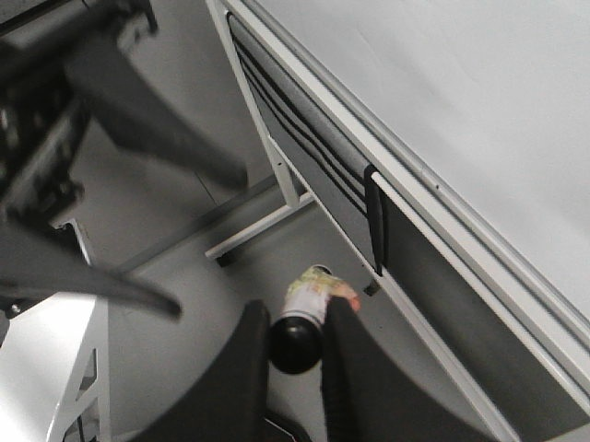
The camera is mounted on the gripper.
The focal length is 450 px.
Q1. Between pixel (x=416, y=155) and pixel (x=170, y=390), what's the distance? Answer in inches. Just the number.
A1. 42.3

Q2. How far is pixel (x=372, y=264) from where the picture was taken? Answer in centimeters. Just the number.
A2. 74.8

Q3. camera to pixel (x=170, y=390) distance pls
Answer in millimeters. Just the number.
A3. 1205

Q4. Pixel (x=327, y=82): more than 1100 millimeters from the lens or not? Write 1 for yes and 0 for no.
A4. 0

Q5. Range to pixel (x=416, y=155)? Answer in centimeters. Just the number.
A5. 37.4

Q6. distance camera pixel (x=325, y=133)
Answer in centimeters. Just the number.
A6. 57.5

